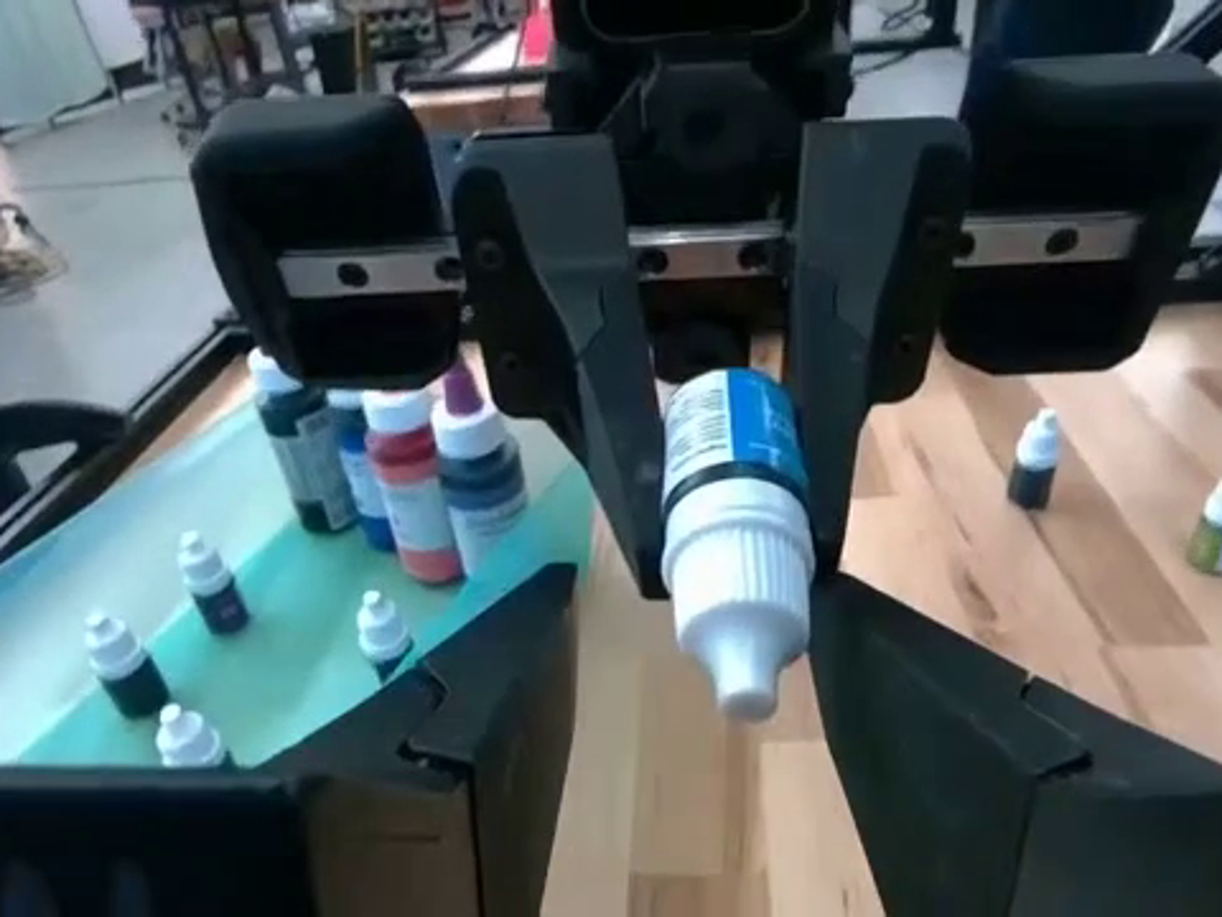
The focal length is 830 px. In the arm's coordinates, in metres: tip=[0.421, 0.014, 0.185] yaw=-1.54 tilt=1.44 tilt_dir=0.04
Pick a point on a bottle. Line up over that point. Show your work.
Bottle: pixel (739, 551)
Spot straight below the gripper: (710, 610)
Error right in the picture ≈ 0.003 m
Error up in the picture ≈ -0.015 m (as if seen from straight overhead; perspective puts the point's pixel above the landing spot)
Picture right, in the arm's axes = (cos(yaw), sin(yaw)) = (cos(-1.54), sin(-1.54)) = (0.031, -1.000)
Picture up, in the arm's axes = (-sin(yaw), cos(yaw)) = (1.000, 0.031)
Move = error right × picture right + error up × picture up = 0.003 × (0.031, -1.000) + (-0.015) × (1.000, 0.031) = (-0.015, -0.003) m
Goal = tip + move = (0.421, 0.014) + (-0.015, -0.003) = (0.406, 0.011) m
Length of the move = √((-0.015)² + (-0.003)²) = 0.015 m
Lined up before moving (within 0.02 m)? 0.015 < 0.02, so yes
